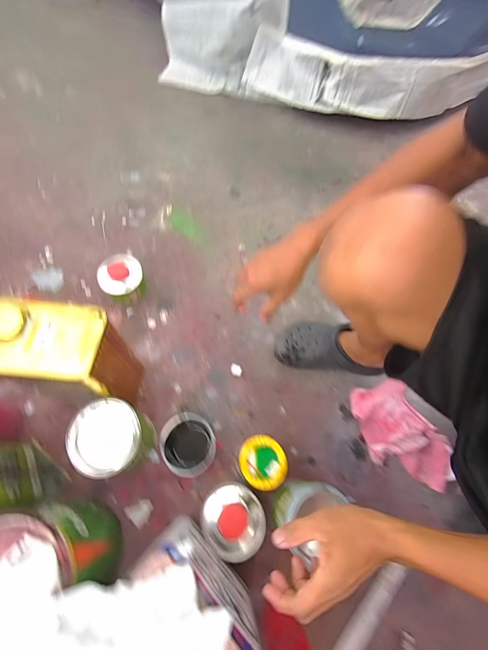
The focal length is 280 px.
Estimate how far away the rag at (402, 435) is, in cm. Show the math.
Edge pixels: (360, 388), (443, 493)
True size ~ 27.6 cm
Size in the image = sqrt((443 - 360)**2 + (493 - 388)**2) = 134 px
Distance from the camera = focal length * true size / size in the image = 280 * 27.6 / 134 = 57.7 cm
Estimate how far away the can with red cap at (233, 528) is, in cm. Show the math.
Edge pixels: (234, 482), (234, 564)
True size ~ 14.2 cm
Size in the image = 564 - 482 = 82 px
Distance from the camera = focal length * true size / size in the image = 280 * 14.2 / 82 = 48.5 cm
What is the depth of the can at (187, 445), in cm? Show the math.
Edge pixels: (186, 411), (186, 478)
True size ~ 12.7 cm
Size in the image = 478 - 411 = 67 px
Distance from the camera = focal length * true size / size in the image = 280 * 12.7 / 67 = 53.1 cm
